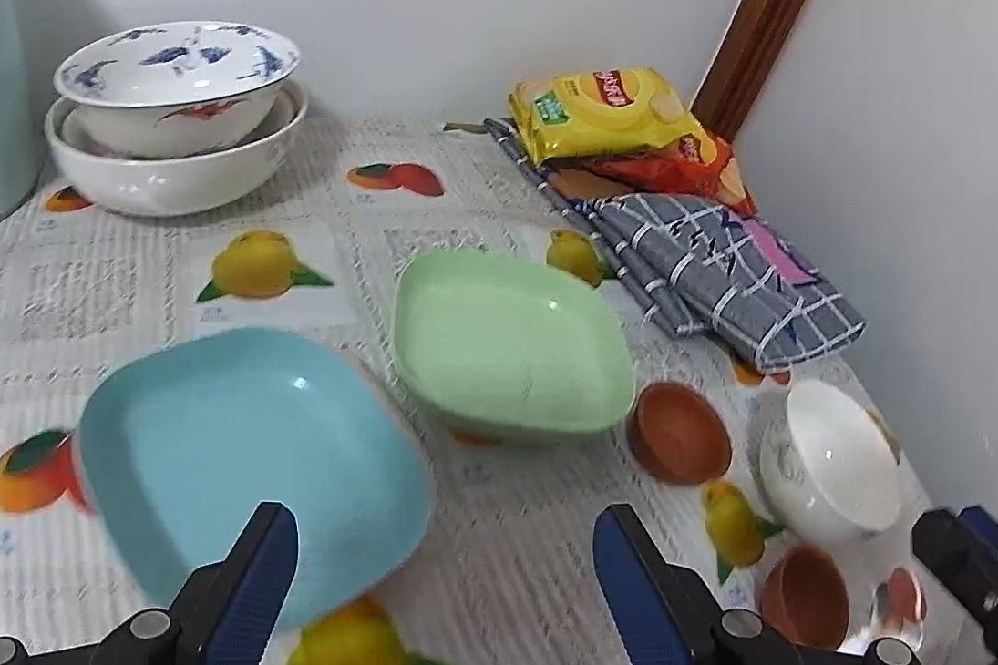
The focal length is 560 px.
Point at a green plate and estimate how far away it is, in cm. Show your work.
Location: (518, 351)
Opposite edges: (393, 344), (625, 344)
Span in the image = 625 - 393 = 232 px
True span ≈ 14.4 cm
Distance from the camera = focal length * true span / span in the image = 560 * 14.4 / 232 = 34.8 cm
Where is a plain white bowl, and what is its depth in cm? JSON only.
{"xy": [817, 486], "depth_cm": 27.2}
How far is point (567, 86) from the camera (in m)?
0.496
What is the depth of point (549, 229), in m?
0.451
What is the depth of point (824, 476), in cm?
34.3
